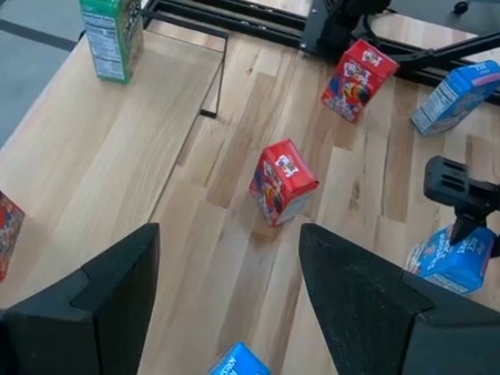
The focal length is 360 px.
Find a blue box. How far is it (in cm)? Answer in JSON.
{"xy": [471, 82], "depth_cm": 52.8}
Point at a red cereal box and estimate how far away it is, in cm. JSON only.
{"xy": [366, 68], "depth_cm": 54.4}
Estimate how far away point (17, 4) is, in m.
2.007
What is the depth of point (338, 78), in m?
0.593
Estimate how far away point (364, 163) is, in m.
0.601
